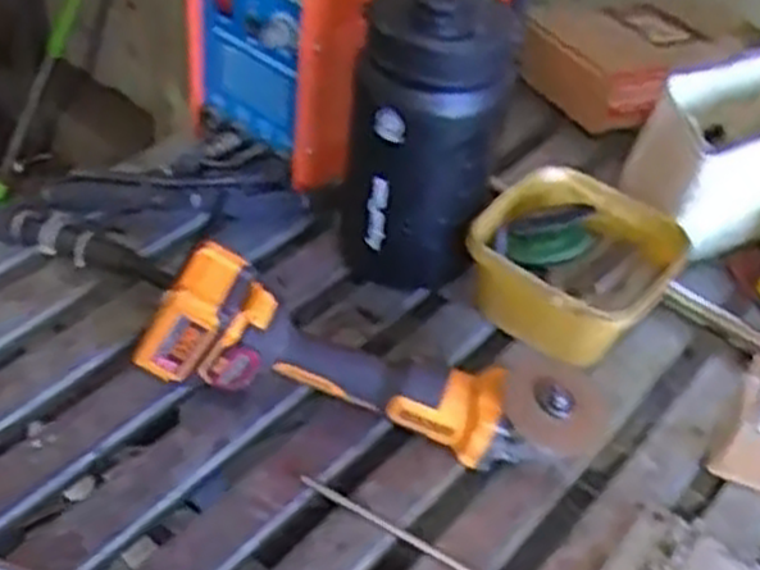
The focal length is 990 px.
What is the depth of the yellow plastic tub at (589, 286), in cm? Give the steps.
Edge pixels: (472, 221), (651, 311)
Physical size: about 18.7 cm
Apparent size = sqrt((651 - 472)^2 + (311 - 221)^2) = 200 px
Distance = focal length * physical size / apparent size = 990 * 18.7 / 200 = 92.6 cm
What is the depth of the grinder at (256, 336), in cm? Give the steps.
Edge pixels: (163, 298), (590, 446)
Physical size: about 36.9 cm
Apparent size = sqrt((590 - 163)^2 + (446 - 298)^2) = 452 px
Distance = focal length * physical size / apparent size = 990 * 36.9 / 452 = 80.8 cm
